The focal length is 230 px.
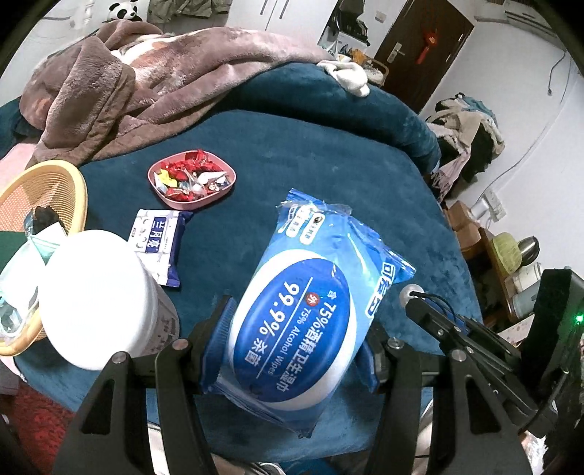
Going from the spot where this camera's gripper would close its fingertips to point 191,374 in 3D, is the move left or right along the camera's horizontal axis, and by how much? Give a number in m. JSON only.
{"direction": "left", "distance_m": 0.034}

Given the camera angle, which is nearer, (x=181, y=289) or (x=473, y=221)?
(x=181, y=289)

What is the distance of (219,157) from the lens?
425mm

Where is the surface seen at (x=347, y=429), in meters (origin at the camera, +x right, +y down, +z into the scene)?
(0.072, 0.236, 0.206)

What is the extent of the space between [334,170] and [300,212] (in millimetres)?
463

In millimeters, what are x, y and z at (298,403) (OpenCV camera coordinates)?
(3, 67, 77)

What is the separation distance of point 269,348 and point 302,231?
1.92 inches

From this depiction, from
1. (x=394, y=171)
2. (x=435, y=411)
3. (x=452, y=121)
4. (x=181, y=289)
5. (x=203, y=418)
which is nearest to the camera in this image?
(x=435, y=411)

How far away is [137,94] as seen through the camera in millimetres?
342

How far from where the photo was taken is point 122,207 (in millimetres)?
288

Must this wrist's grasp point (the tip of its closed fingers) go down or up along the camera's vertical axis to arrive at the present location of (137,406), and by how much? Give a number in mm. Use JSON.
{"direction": "down", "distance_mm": 20}

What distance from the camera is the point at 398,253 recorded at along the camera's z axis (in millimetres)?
408

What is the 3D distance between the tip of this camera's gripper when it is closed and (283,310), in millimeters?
48

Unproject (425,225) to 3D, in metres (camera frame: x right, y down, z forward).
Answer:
(0.343, -0.047, 0.501)

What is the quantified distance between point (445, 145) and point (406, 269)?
175.7 cm

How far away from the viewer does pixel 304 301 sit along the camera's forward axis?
0.083 meters

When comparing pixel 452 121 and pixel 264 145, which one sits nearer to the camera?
pixel 264 145

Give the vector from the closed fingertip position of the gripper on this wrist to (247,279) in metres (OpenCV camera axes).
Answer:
(-0.058, 0.012, 0.160)

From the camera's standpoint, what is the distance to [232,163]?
423mm

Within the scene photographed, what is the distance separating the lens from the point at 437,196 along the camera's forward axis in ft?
4.662

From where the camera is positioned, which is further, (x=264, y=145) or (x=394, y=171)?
(x=394, y=171)

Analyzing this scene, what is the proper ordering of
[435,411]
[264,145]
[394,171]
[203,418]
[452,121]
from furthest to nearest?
[452,121]
[394,171]
[264,145]
[203,418]
[435,411]

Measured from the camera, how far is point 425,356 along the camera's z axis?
67 mm

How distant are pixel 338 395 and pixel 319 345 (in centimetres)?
22.1

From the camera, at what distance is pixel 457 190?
1.454 m

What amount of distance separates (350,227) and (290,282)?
34 mm

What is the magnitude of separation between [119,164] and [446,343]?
1.851 feet
